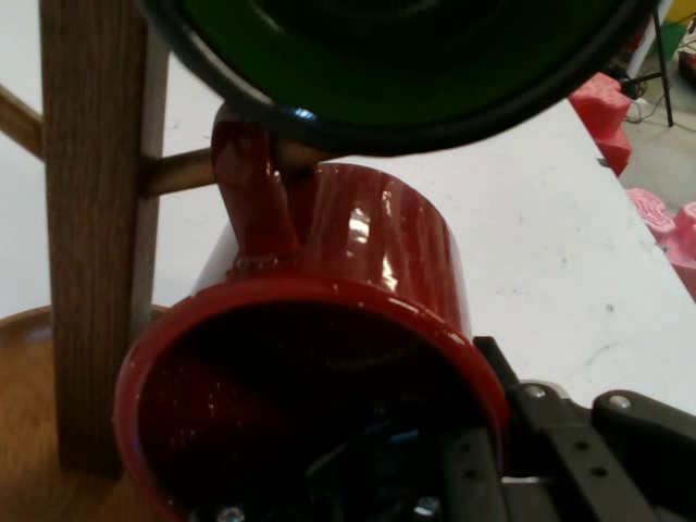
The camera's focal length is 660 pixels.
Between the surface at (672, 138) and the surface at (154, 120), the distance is 240.6 centimetres.
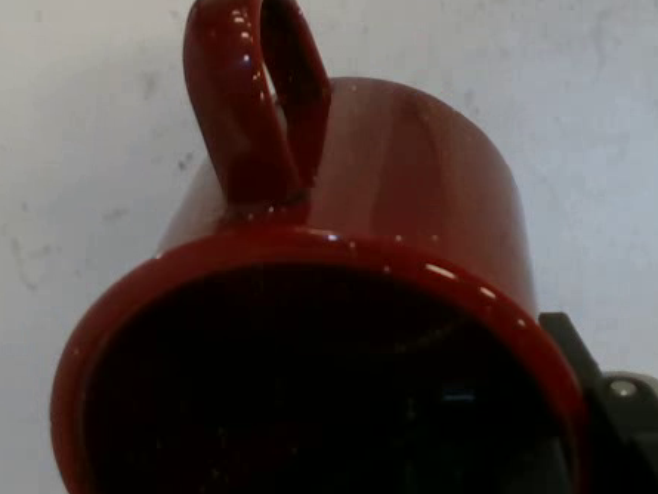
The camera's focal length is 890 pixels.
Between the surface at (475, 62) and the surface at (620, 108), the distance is 5.0 centimetres.
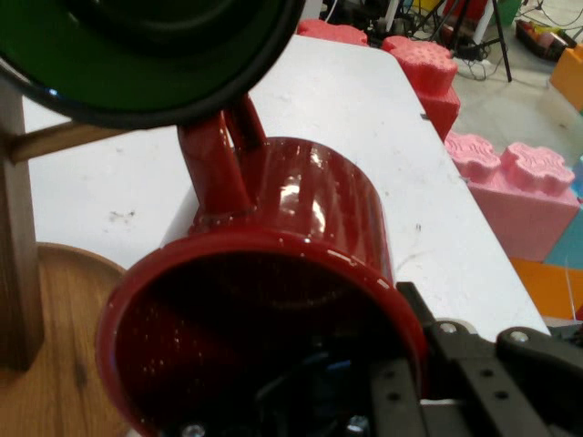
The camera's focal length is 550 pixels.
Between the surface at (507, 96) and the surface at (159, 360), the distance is 235.9 centimetres.
